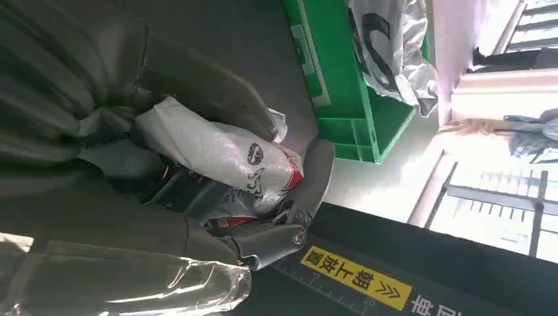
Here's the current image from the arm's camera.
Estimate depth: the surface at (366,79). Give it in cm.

36.6

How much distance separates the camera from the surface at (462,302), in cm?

18.6

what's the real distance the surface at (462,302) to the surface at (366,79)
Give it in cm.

26.7

